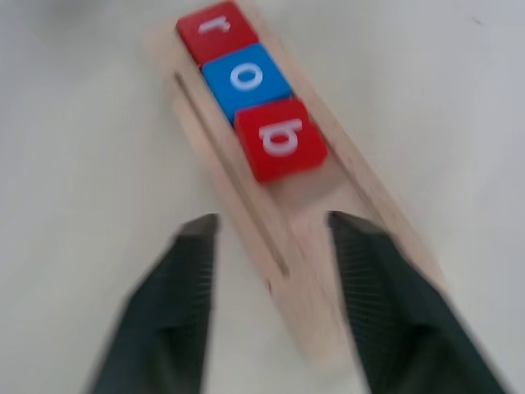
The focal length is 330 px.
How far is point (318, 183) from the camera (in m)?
0.138
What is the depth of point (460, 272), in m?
0.125
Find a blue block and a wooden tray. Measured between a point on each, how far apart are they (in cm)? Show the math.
Blue block: at (244, 78), depth ≈ 14.5 cm
Wooden tray: at (280, 217), depth ≈ 12.9 cm
Difference across the image ≈ 6.3 cm
Depth difference = 14.5 − 12.9 = 1.6 cm
Straight-line distance = √(difference across the image² + depth difference²) = √(6.3² + 1.6²) = 6.5 cm
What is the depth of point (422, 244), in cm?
12.9
